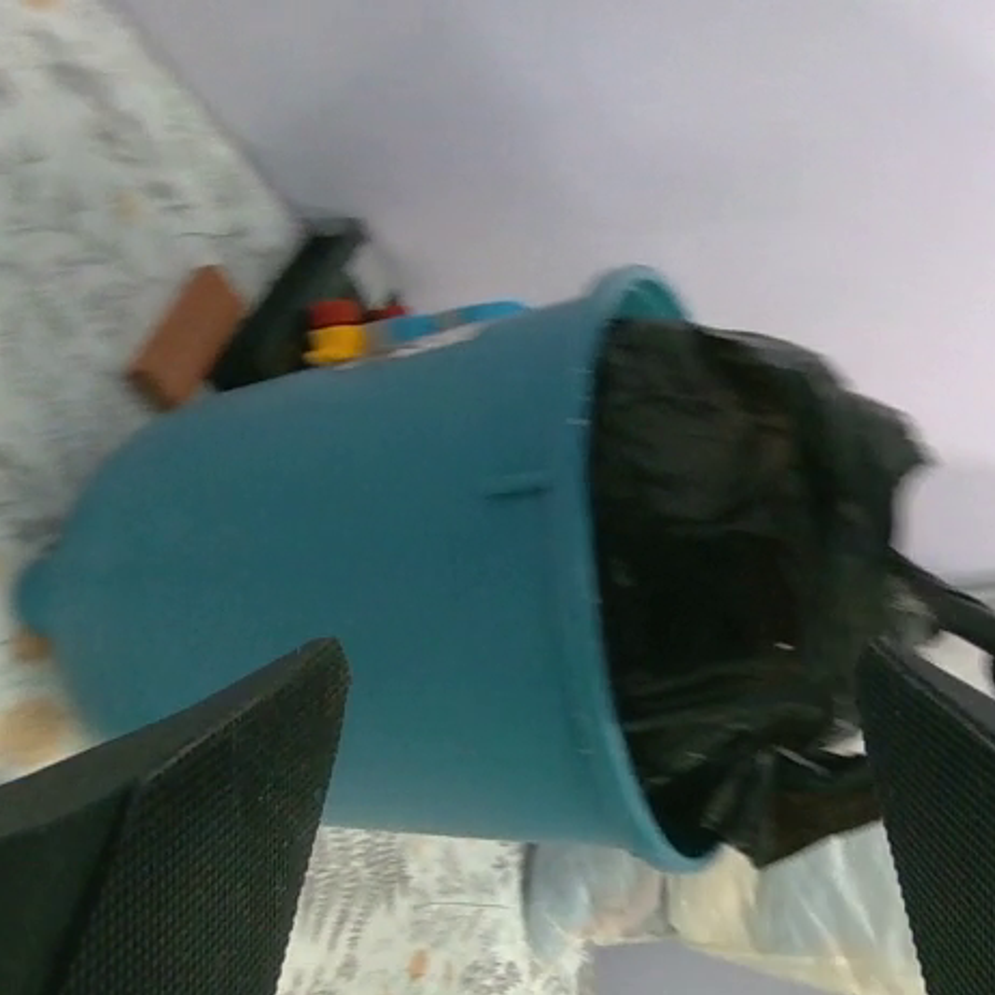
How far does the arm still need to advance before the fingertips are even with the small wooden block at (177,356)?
roughly 29.1 centimeters

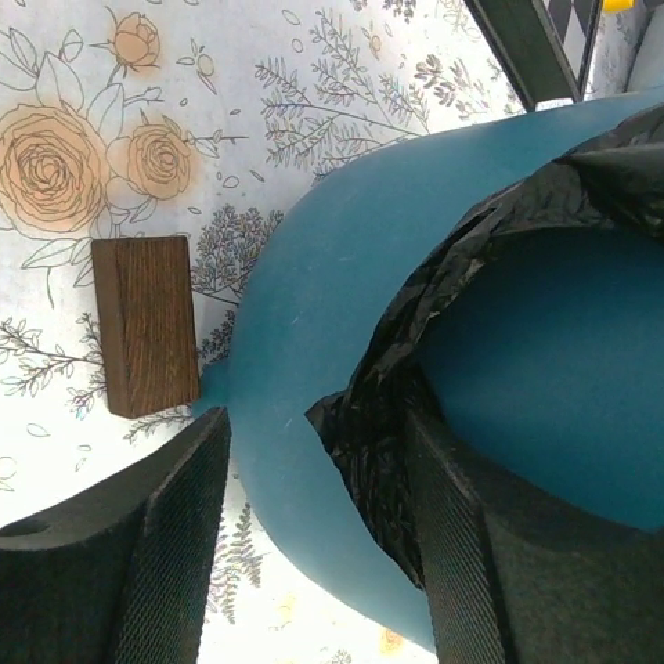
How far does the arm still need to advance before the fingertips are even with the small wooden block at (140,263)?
roughly 6.2 centimeters

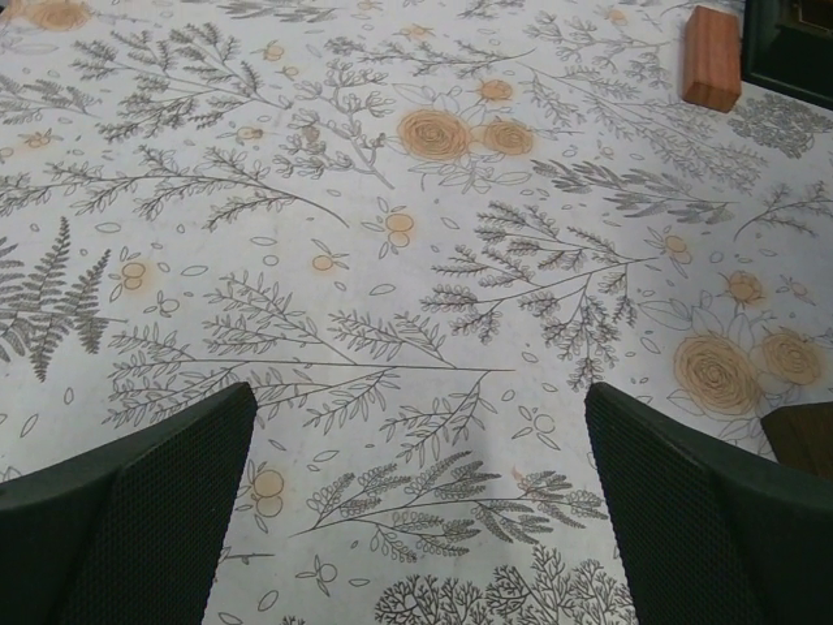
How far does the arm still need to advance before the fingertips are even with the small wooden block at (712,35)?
roughly 28.9 centimeters

